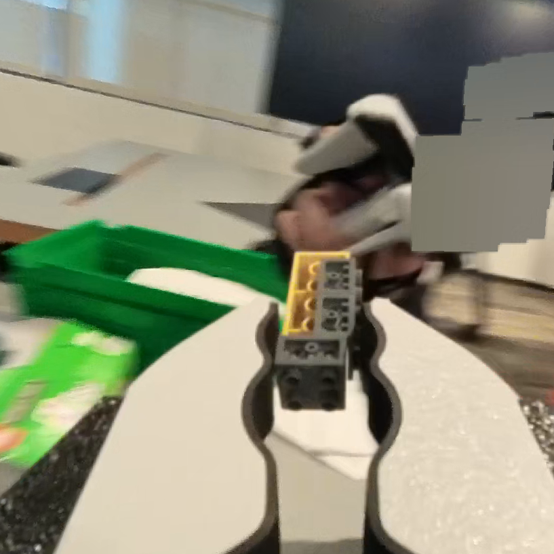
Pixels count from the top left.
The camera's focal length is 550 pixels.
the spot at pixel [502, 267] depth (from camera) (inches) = 161.6
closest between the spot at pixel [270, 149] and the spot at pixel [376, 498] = spot at pixel [376, 498]
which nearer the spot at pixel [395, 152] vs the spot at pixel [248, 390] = spot at pixel [248, 390]
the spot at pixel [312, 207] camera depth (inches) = 12.8
